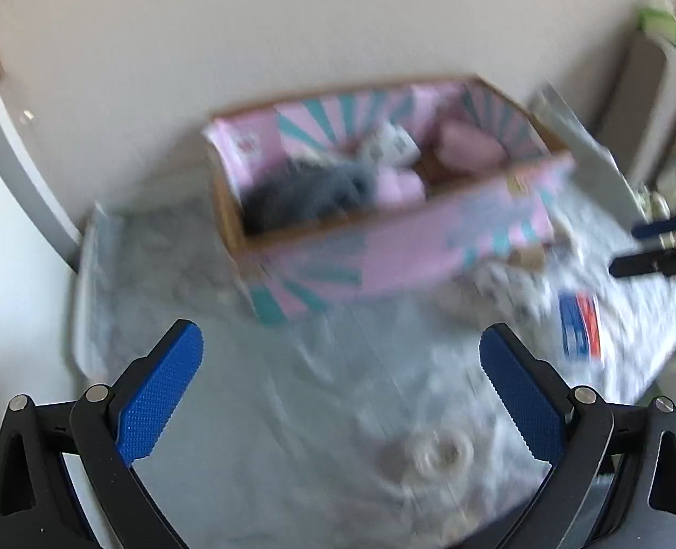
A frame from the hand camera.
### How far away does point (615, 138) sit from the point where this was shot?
approx. 44.9cm

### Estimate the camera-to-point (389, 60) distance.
approx. 29.3cm

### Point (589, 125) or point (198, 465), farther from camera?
point (589, 125)

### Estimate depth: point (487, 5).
approx. 25.6cm

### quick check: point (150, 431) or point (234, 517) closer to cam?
point (150, 431)

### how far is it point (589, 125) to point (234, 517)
approx. 80.6cm

